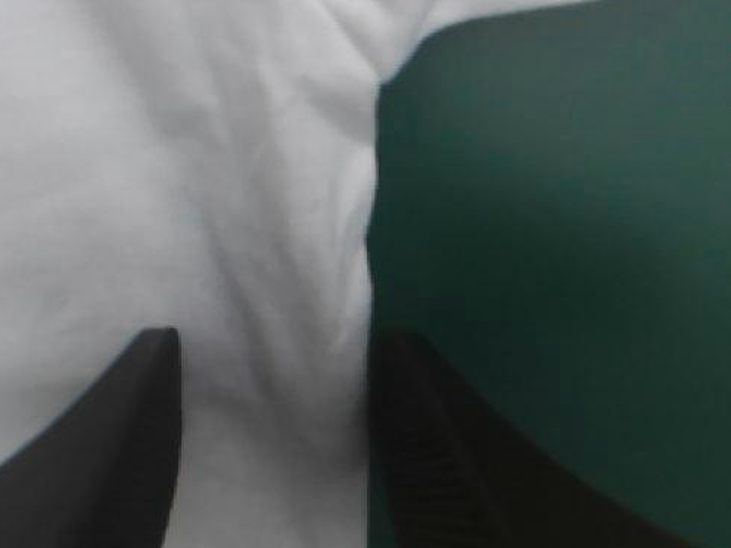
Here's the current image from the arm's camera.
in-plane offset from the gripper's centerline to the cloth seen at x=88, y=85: Left by 0.029 metres, up by 0.049 metres.
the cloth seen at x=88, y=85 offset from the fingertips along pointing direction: 0.006 metres.
